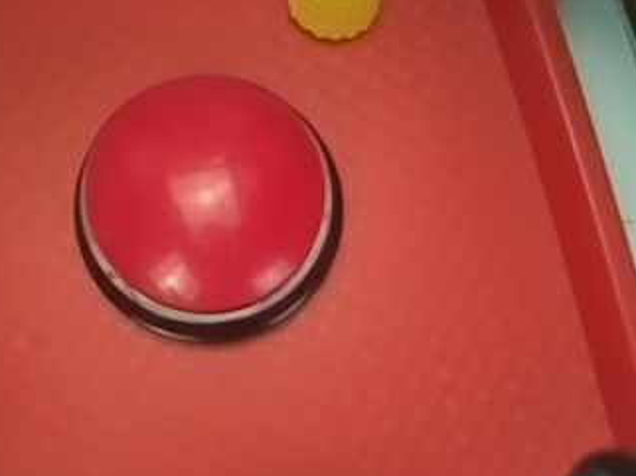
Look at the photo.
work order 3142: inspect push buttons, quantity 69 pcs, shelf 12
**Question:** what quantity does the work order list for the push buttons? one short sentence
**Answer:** the work order lists 69 pcs.

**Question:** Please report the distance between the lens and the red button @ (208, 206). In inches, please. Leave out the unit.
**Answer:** 7.2

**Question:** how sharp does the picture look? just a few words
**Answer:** a bit soft and blurry

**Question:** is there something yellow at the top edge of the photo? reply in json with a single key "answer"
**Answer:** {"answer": "yes"}

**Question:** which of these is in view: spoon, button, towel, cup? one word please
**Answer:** button

